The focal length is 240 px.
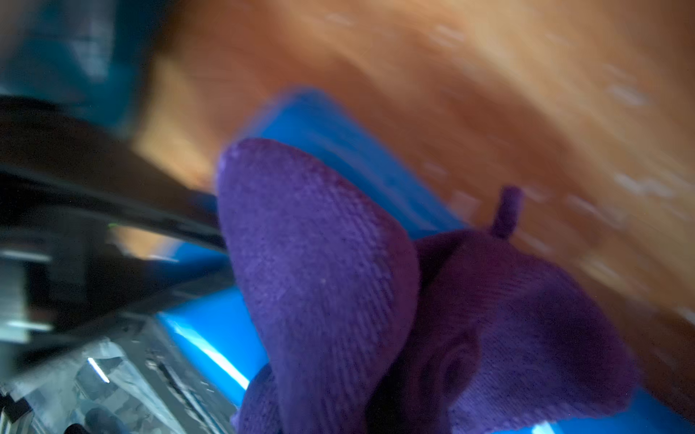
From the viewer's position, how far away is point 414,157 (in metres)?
0.14

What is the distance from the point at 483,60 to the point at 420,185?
61 millimetres

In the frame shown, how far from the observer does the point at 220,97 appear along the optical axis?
183mm

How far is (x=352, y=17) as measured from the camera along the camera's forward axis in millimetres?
134

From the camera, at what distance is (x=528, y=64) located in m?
0.11

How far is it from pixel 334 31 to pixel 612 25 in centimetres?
12.3

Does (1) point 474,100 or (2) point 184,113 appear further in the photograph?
(2) point 184,113

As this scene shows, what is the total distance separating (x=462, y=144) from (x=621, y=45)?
0.209 feet

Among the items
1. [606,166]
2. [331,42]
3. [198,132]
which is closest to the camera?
[606,166]

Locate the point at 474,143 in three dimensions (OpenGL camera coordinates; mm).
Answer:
(66, 33, -122)

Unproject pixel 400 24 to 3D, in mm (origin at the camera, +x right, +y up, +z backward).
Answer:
(30, 91, -125)

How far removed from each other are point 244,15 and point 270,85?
46 mm

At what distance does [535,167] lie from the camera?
11.4cm

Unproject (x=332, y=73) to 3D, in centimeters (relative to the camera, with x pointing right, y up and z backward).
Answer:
(-0.6, 7.8, -14.4)

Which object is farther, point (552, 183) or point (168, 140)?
point (168, 140)

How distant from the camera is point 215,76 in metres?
0.18

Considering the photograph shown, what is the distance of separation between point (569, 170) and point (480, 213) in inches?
1.55

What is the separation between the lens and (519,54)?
0.358 feet

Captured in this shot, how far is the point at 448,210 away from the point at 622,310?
85 millimetres

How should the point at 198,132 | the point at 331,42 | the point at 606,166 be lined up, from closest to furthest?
the point at 606,166
the point at 331,42
the point at 198,132

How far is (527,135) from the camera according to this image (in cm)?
11.3

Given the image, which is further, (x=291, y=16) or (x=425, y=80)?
(x=291, y=16)

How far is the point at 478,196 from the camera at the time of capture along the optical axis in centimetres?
12.5
